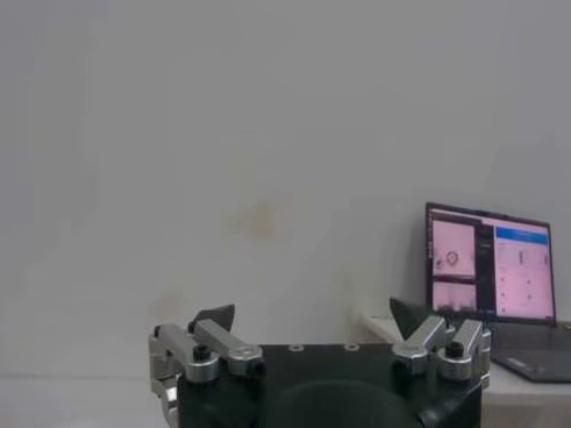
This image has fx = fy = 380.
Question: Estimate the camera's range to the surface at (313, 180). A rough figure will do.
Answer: 78 cm

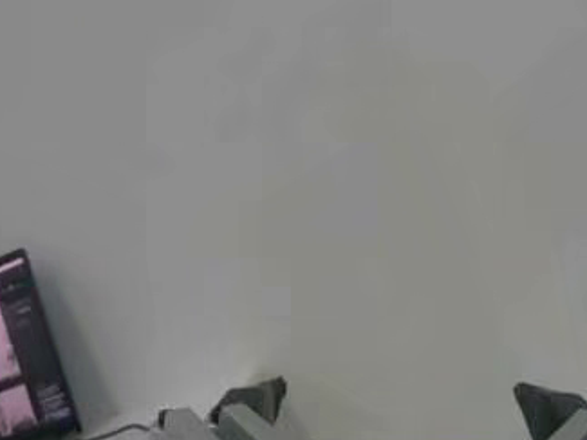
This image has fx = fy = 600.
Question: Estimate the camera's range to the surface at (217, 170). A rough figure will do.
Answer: 76 cm

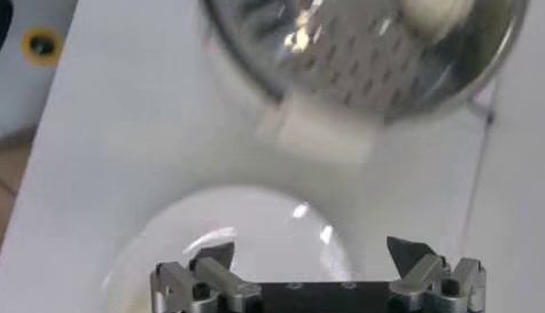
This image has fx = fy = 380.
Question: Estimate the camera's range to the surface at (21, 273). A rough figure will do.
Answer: 42 cm

